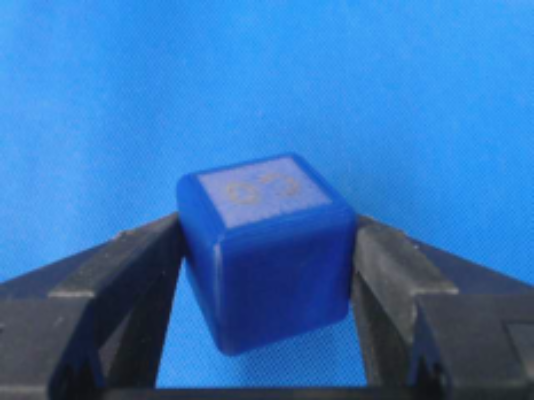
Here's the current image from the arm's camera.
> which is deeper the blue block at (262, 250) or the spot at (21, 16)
the spot at (21, 16)
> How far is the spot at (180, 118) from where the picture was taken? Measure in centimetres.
21.7 cm
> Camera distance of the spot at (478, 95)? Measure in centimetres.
22.1 cm
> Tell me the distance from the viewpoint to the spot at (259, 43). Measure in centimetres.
22.6 cm
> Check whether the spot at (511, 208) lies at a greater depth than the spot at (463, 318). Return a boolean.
true
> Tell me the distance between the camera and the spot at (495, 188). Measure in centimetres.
21.1 cm
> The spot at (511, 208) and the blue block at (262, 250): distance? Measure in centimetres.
12.5 cm
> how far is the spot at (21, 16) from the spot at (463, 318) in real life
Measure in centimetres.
22.1 cm
